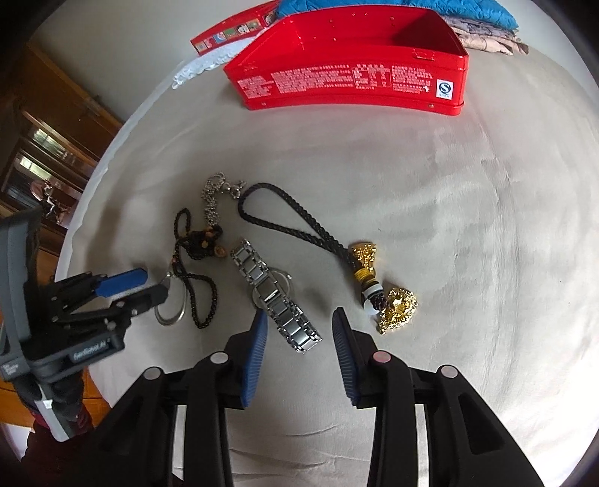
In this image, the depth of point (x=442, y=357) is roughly 11 cm.
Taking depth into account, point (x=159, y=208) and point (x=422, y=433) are 32 cm apart.
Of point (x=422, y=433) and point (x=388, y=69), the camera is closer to point (x=422, y=433).
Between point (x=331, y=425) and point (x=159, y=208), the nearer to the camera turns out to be point (x=331, y=425).
